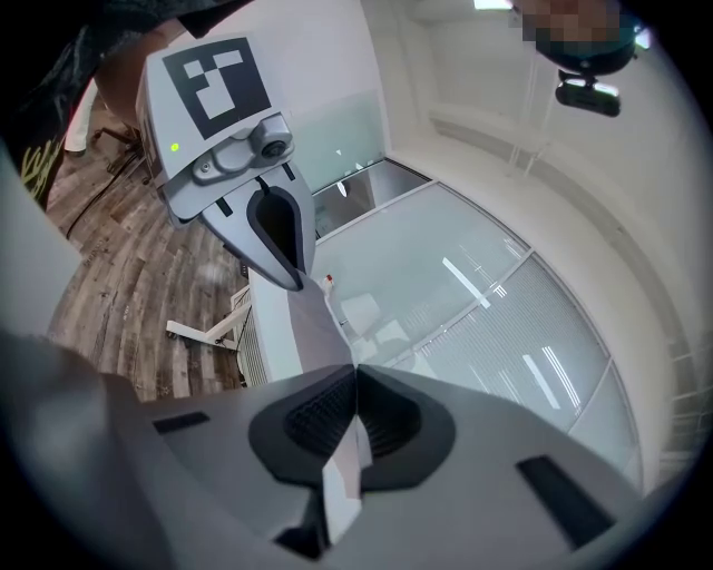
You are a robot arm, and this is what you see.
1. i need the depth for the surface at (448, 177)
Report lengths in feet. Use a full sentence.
The distance between the lens and the surface at (448, 177) is 4.3ft.
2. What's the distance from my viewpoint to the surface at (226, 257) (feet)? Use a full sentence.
The z-distance from the camera to the surface at (226, 257) is 4.9ft.
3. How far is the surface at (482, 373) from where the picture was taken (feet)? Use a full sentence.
Along the camera's viewing axis, the surface at (482, 373) is 2.2ft out.
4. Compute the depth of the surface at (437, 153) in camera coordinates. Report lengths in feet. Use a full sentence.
The distance from the camera to the surface at (437, 153) comes out to 5.2ft.
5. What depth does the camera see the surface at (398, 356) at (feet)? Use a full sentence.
The distance between the lens and the surface at (398, 356) is 2.7ft.
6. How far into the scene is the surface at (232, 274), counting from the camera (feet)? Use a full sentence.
The surface at (232, 274) lies at roughly 4.8ft from the camera.
